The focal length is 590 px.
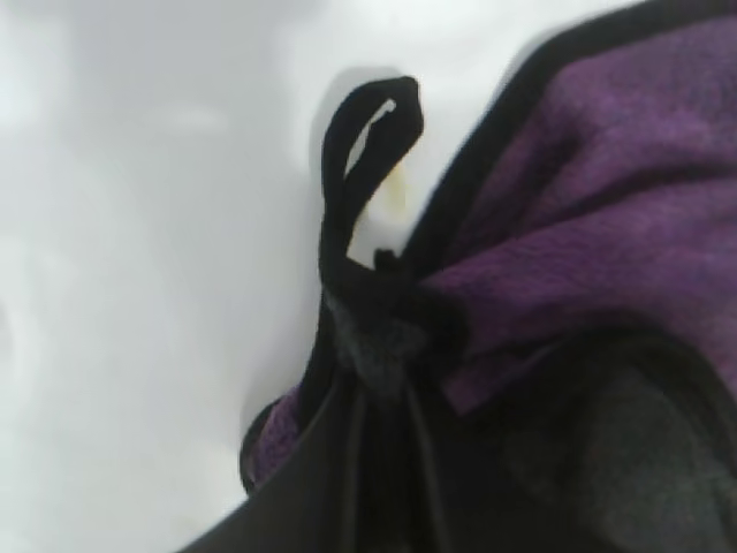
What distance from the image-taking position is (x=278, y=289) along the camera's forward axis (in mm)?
136

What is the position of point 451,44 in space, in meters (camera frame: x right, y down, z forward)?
(0.017, -0.047, 0.128)

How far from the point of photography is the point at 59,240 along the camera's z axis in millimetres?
144

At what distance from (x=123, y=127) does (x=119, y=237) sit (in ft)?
0.085

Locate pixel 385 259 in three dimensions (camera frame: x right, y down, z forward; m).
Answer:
(0.003, -0.001, 0.141)

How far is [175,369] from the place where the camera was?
0.469 feet

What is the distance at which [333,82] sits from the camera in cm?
12.9

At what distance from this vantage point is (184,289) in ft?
0.459

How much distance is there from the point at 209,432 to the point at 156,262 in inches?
1.69

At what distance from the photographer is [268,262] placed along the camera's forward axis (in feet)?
0.445

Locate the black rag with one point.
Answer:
[599,209]

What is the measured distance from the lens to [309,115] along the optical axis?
0.130 meters

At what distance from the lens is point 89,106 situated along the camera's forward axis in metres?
0.138

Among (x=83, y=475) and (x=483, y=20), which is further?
(x=83, y=475)

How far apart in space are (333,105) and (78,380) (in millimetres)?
92
